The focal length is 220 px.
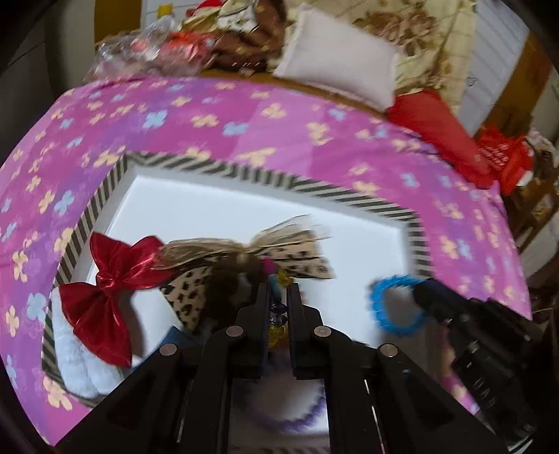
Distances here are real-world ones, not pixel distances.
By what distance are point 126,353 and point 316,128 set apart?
367mm

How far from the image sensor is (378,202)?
0.682ft

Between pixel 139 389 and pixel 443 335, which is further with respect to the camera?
pixel 443 335

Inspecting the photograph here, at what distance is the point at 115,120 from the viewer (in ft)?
0.847

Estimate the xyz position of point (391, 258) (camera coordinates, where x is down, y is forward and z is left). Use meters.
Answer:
(0.026, 0.215, -0.124)

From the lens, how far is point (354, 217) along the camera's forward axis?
0.227 metres

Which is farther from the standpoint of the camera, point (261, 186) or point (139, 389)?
point (261, 186)

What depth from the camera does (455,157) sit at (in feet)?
1.374

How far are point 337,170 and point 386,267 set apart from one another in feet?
0.454

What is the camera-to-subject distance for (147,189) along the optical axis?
19.4 cm

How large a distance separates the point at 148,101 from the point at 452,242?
60.3 cm

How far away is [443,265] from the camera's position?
0.232 meters

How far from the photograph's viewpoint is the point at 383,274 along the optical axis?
0.202 metres

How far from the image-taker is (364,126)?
36.5 centimetres

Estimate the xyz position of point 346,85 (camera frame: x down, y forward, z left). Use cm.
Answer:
(-46.3, 52.6, -20.5)

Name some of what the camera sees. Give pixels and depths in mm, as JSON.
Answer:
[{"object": "shiny red satin bow", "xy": [108, 279], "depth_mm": 116}, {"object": "pale rectangular pillow", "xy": [339, 59], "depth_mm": 490}]

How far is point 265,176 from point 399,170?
25.7cm

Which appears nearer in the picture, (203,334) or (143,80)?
(203,334)
